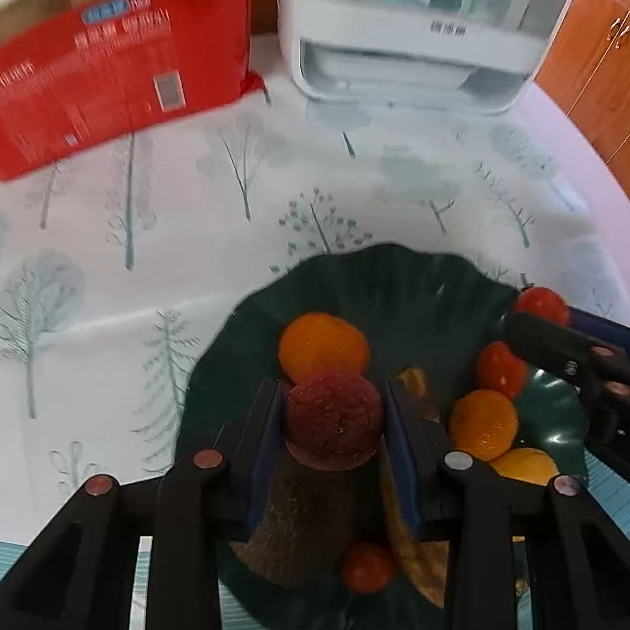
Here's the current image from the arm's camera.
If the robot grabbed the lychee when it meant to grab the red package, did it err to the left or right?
right
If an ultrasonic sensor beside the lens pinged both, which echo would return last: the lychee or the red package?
the red package
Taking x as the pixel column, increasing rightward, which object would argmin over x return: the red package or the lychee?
the red package
